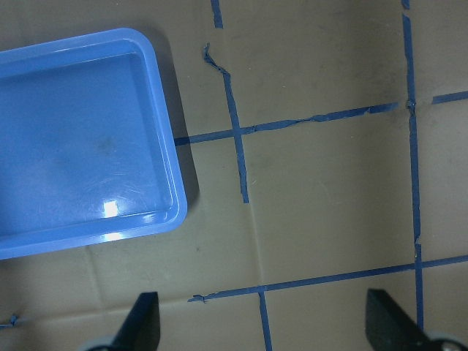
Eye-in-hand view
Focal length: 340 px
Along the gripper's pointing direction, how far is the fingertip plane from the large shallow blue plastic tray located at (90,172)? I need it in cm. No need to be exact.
To be level with the large shallow blue plastic tray located at (90,172), the gripper must still advance 32 cm.
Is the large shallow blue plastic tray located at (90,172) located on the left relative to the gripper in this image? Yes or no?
yes
